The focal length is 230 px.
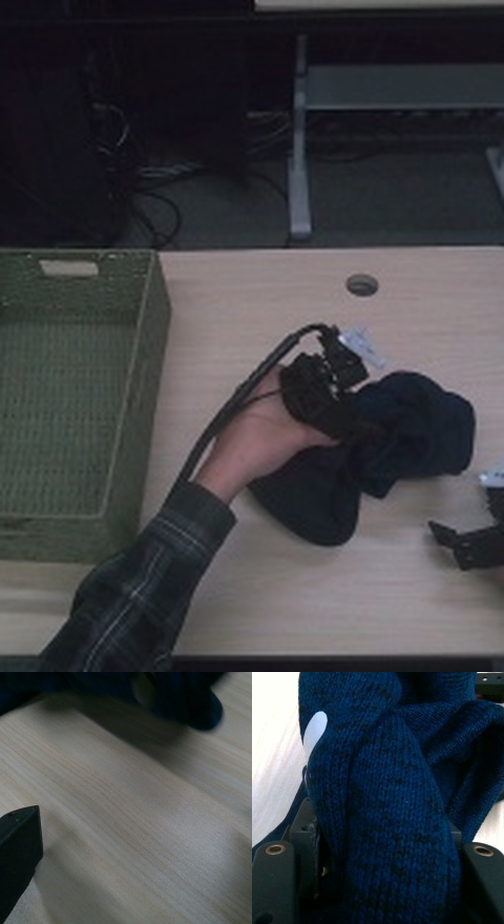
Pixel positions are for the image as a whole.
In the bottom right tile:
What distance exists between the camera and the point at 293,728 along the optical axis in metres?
0.217

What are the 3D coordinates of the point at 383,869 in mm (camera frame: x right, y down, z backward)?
(1, 18, -60)

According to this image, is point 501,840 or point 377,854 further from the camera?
point 501,840

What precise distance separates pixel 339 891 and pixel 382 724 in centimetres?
6.0

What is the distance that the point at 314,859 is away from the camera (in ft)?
0.254

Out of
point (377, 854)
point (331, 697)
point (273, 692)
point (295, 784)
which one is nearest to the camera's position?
point (377, 854)

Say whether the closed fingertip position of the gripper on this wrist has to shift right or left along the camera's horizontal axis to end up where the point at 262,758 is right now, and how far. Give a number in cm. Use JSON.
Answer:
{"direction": "left", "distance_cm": 9.9}

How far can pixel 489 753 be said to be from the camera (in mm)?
113

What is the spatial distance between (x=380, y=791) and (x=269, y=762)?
16.8 centimetres

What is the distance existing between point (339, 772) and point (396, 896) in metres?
0.039

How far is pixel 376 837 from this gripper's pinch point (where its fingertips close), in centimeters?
5.1

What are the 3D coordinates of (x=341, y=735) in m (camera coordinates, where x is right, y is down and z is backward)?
(-0.012, -0.020, -0.072)

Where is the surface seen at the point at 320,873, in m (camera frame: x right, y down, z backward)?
(-0.021, 0.028, -0.082)

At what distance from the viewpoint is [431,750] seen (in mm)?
100

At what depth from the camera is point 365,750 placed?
0.073m

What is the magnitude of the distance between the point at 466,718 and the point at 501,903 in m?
0.069

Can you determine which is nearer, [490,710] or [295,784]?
[490,710]

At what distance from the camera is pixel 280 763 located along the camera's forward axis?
0.660ft

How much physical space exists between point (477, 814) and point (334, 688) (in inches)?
3.57

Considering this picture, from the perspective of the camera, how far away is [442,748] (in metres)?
0.099

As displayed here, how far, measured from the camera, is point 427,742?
9.9cm

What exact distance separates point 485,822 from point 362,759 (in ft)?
0.625

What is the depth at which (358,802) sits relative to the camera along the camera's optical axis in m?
0.068

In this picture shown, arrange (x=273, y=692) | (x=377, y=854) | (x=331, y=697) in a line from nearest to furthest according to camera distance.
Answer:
(x=377, y=854)
(x=331, y=697)
(x=273, y=692)

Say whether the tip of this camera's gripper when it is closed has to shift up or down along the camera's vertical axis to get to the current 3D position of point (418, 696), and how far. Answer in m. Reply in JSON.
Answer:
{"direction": "up", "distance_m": 0.053}

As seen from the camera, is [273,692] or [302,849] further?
[273,692]

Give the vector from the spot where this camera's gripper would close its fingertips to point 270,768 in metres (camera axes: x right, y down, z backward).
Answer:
(-0.091, -0.035, -0.084)
